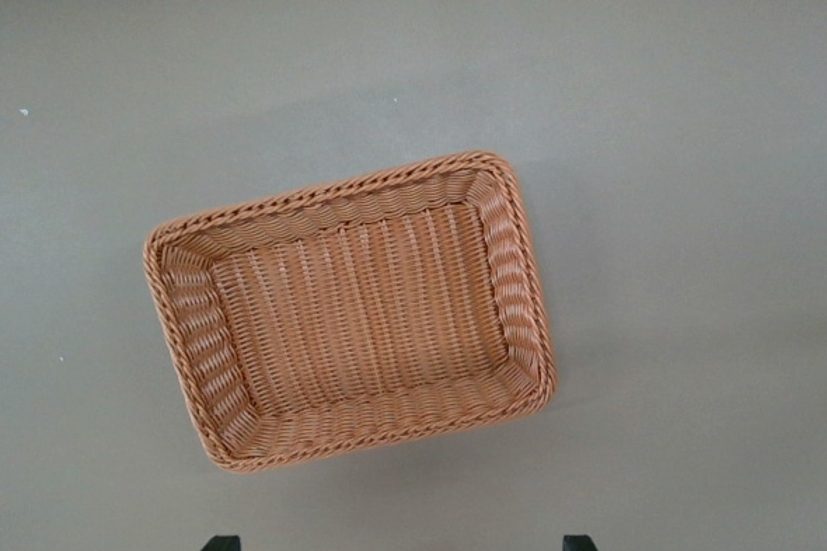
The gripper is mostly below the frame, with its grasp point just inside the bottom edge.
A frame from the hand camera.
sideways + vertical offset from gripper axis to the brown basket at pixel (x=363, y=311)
Translate 0.065 m left and 0.059 m up.
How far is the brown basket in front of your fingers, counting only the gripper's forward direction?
It's 0.391 m.
